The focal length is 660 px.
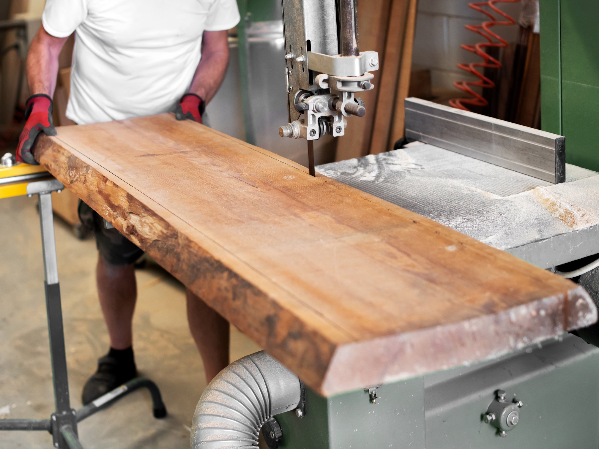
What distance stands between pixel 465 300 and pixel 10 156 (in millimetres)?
1468

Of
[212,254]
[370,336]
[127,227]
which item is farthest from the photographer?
[127,227]

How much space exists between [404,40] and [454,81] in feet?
1.12

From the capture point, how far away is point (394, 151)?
1.83m

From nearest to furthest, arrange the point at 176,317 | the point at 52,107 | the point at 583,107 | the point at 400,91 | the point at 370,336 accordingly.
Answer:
the point at 370,336
the point at 583,107
the point at 52,107
the point at 400,91
the point at 176,317

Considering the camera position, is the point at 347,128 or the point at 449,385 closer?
the point at 449,385

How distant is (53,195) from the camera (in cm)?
429

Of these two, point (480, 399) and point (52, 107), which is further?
point (52, 107)

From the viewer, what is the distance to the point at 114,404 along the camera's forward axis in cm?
255

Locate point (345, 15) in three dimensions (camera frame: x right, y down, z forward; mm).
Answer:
(84, -384, 1212)

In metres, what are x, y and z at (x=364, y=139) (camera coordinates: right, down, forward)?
(0.28, -0.37, 2.85)

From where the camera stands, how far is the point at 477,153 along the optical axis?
5.58ft

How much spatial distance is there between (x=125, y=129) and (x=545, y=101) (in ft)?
3.89

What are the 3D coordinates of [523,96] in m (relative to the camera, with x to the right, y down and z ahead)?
(0.84, -0.48, 2.48)

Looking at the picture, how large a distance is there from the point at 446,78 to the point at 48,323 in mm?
1856

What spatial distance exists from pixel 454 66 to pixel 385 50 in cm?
33

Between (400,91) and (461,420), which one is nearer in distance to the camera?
(461,420)

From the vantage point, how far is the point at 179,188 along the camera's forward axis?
1.39m

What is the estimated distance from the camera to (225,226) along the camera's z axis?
46.3 inches

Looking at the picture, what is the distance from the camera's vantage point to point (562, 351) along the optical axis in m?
1.58

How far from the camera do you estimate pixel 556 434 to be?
160 cm

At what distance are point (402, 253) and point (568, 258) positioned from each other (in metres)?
0.44

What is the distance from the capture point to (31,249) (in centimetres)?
392
